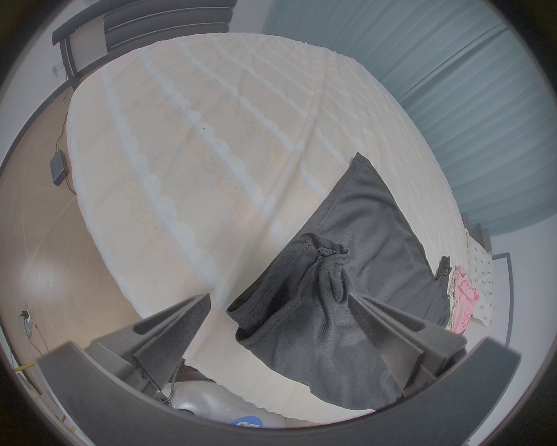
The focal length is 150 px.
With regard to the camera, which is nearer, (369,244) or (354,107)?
(369,244)

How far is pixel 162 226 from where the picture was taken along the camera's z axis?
0.350 ft

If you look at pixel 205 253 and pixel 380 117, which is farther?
pixel 380 117

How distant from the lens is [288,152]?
0.173 meters

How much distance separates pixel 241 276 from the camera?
0.121 metres

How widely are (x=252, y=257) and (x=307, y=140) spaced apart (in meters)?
0.171

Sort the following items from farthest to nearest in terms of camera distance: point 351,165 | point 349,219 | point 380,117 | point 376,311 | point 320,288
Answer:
point 380,117
point 351,165
point 349,219
point 320,288
point 376,311

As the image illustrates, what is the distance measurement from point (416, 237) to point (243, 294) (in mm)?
325

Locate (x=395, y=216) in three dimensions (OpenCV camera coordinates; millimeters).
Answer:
(196, -12, 211)

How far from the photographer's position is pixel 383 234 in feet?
0.618

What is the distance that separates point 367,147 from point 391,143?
16.5 centimetres

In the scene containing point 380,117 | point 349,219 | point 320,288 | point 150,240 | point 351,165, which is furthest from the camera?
point 380,117

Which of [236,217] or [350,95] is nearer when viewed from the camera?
[236,217]

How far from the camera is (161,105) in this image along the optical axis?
0.411 feet

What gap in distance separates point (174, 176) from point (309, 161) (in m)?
0.154

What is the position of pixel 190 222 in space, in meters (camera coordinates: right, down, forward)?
(-0.073, 0.000, 0.116)

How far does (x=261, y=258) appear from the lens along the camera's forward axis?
13.1 centimetres

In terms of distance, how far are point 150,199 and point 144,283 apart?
71 mm

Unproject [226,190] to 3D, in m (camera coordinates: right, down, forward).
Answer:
(-0.047, -0.030, 0.134)

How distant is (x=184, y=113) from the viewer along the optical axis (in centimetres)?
13.6

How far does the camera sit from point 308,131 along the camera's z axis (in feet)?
0.650

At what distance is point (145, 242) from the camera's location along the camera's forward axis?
0.099m

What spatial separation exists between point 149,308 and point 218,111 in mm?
220
